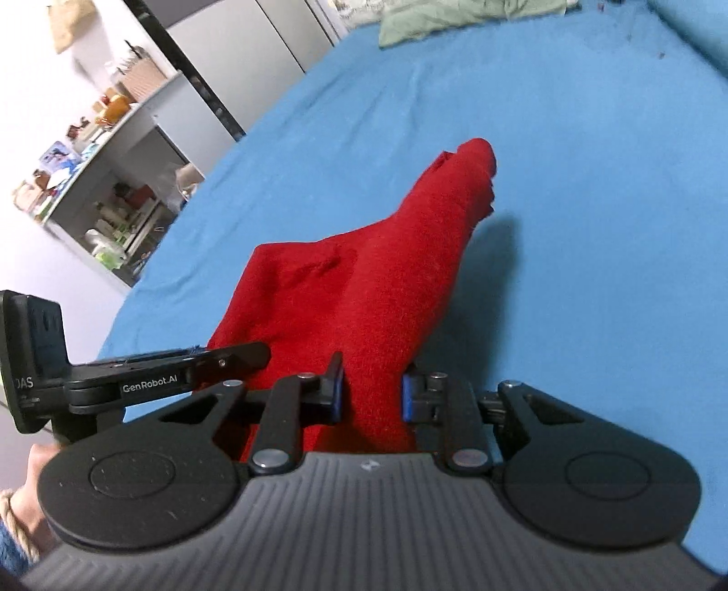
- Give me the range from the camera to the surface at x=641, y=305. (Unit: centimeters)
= 19.3
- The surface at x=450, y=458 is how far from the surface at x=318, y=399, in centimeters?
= 4.6
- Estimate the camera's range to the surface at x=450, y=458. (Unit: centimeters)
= 5.8
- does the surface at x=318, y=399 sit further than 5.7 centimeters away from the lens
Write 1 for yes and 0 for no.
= 1
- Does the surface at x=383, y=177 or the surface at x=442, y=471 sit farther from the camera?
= surface at x=383, y=177
